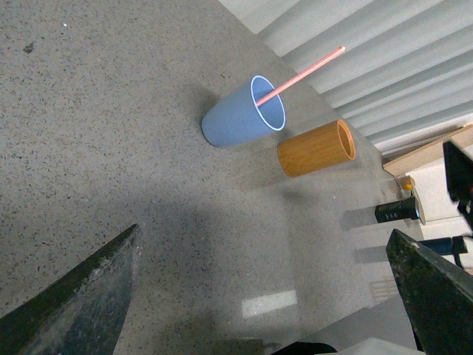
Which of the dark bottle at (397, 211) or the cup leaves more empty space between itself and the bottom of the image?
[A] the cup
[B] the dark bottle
[A]
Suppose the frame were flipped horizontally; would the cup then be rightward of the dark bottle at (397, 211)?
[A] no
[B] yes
[B]
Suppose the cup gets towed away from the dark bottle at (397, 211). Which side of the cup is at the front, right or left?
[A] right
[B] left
[B]
